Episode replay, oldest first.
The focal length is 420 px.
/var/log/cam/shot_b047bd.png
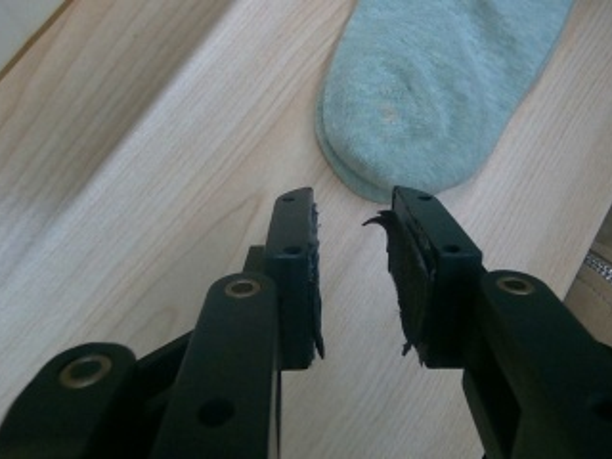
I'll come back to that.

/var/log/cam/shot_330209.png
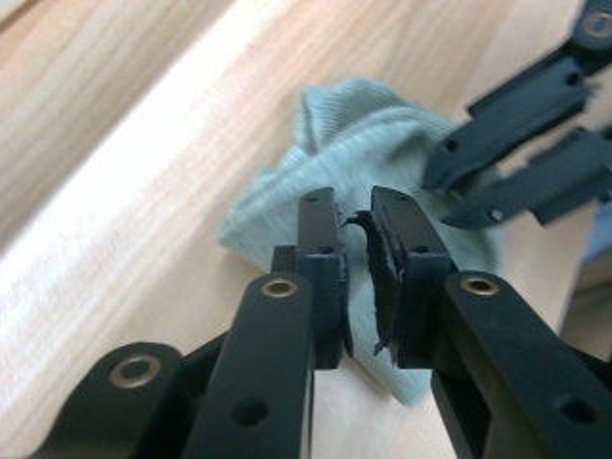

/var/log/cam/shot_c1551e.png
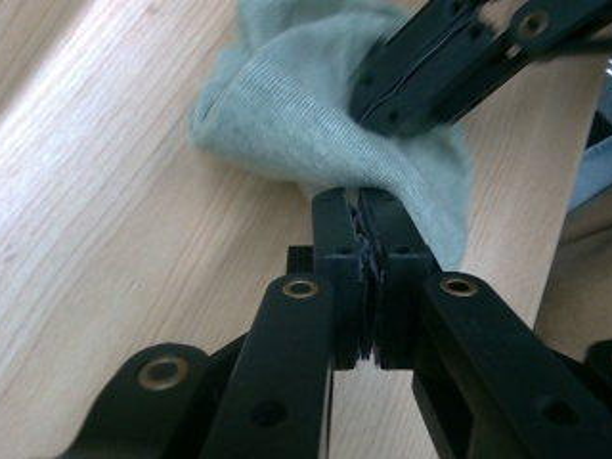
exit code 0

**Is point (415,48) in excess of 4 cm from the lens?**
yes

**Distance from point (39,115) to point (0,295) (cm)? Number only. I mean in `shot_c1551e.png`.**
4.9

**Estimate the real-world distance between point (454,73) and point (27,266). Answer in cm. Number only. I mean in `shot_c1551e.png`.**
11.7

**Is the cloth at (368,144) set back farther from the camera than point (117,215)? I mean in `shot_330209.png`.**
no

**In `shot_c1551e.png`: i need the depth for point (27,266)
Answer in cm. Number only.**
10.9

